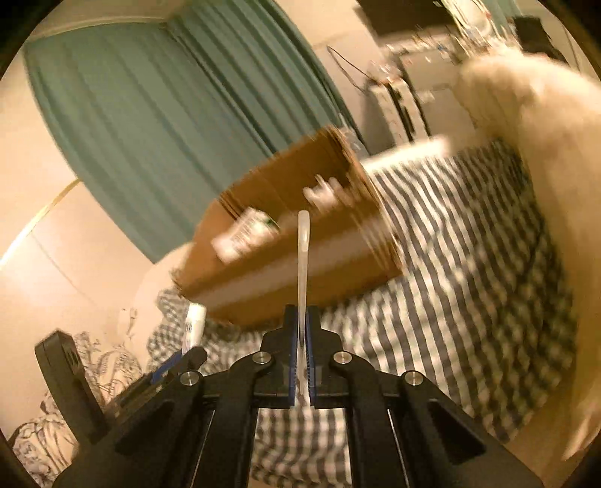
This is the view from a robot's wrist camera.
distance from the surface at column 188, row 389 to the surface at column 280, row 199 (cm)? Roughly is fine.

Roughly 40 cm

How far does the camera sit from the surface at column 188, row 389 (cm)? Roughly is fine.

Roughly 6 cm

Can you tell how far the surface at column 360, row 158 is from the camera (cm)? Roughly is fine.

Roughly 147 cm

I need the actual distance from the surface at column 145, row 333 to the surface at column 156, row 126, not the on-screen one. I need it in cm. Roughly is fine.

Roughly 121 cm

